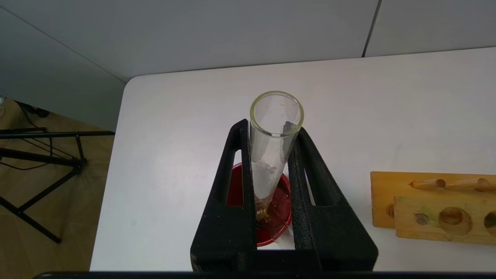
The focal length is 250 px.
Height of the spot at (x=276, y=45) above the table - 0.048 metres
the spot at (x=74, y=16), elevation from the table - 0.153 metres
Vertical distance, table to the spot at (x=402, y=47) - 0.018 metres
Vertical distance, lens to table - 0.338 metres
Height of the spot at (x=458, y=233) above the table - 0.088 metres
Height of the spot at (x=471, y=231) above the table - 0.089 metres
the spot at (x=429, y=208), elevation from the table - 0.090 metres
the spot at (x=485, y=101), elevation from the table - 0.000 metres
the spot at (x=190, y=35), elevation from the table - 0.090 metres
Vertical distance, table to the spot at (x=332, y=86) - 0.000 metres
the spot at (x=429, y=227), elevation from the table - 0.089 metres
